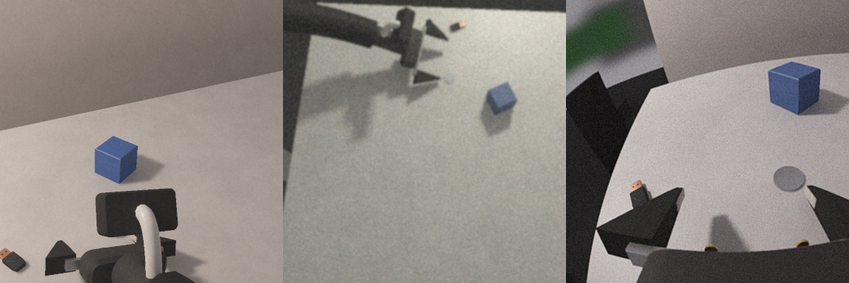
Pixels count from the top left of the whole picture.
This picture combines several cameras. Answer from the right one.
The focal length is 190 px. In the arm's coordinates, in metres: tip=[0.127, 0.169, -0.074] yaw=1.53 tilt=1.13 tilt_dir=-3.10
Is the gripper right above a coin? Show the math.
Coin: at (788, 178)
Going straight down, the gripper lands at: (748, 204)
Error right in the picture: about 0.034 m
Error up in the picture: about 0.018 m
Picture right, in the arm's axes = (cos(yaw), sin(yaw)) = (cos(1.53), sin(1.53)) = (0.041, 0.999)
Picture up, in the arm's axes = (-sin(yaw), cos(yaw)) = (-0.999, 0.041)
Move = error right * picture right + error up * picture up = 0.034 * (0.041, 0.999) + 0.018 * (-0.999, 0.041) = (-0.017, 0.035) m
Goal = tip + move = (0.127, 0.169) + (-0.017, 0.035) = (0.110, 0.204) m
Distance to move = sqrt((-0.017)^2 + 0.035^2) = 0.039 m
Lined up (within 0.02 m)? 0.039 >= 0.02, so no
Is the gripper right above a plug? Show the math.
Plug: at (638, 194)
Going straight down, the gripper lands at: (748, 204)
Error right in the picture: about -0.097 m
Error up in the picture: about 0.012 m
Picture right, in the arm's axes = (cos(yaw), sin(yaw)) = (cos(1.53), sin(1.53)) = (0.041, 0.999)
Picture up, in the arm's axes = (-sin(yaw), cos(yaw)) = (-0.999, 0.041)
Move = error right * picture right + error up * picture up = -0.097 * (0.041, 0.999) + 0.012 * (-0.999, 0.041) = (-0.016, -0.096) m
Goal = tip + move = (0.127, 0.169) + (-0.016, -0.096) = (0.111, 0.073) m
Distance to move = sqrt((-0.016)^2 + (-0.096)^2) = 0.097 m
Lined up (within 0.02 m)? 0.097 >= 0.02, so no
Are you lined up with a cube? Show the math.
Cube: at (794, 86)
Going straight down, the gripper lands at: (748, 204)
Error right in the picture: about 0.063 m
Error up in the picture: about 0.111 m
Picture right, in the arm's axes = (cos(yaw), sin(yaw)) = (cos(1.53), sin(1.53)) = (0.041, 0.999)
Picture up, in the arm's axes = (-sin(yaw), cos(yaw)) = (-0.999, 0.041)
Move = error right * picture right + error up * picture up = 0.063 * (0.041, 0.999) + 0.111 * (-0.999, 0.041) = (-0.108, 0.067) m
Goal = tip + move = (0.127, 0.169) + (-0.108, 0.067) = (0.019, 0.236) m
Distance to move = sqrt((-0.108)^2 + 0.067^2) = 0.127 m
Lined up (within 0.02 m)? 0.127 >= 0.02, so no
